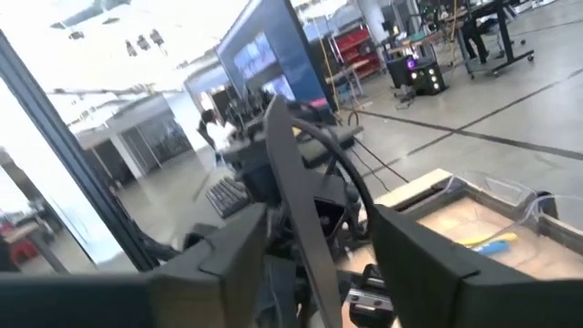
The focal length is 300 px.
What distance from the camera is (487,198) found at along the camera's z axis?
62.7 cm

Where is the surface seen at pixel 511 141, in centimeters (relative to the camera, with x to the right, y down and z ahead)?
(191.1, -20.3, 255.2)

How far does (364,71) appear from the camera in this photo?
18.556 ft

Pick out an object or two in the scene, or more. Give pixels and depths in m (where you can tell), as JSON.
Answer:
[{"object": "monitor", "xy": [269, 50], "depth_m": 0.976}, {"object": "thin spatula blade", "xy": [296, 197]}]

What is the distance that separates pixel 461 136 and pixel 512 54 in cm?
242.3

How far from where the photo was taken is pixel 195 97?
14.958ft

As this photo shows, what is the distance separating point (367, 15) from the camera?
5.256 meters

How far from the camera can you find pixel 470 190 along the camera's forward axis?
0.680 meters

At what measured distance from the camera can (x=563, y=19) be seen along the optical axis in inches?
200.24

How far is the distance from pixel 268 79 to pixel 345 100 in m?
4.957

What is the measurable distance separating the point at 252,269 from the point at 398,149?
361.3 cm

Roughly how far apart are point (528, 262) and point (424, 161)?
2656 mm

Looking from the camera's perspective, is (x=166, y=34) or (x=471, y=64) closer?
(x=166, y=34)

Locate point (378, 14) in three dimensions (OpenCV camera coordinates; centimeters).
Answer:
(155.1, -270.3, 527.1)

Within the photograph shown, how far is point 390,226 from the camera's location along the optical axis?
0.275ft

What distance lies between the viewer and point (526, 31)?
5.181 m

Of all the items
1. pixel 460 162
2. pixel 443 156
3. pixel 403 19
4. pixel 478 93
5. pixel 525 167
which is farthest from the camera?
pixel 403 19

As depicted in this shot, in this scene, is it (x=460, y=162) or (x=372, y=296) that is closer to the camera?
(x=372, y=296)
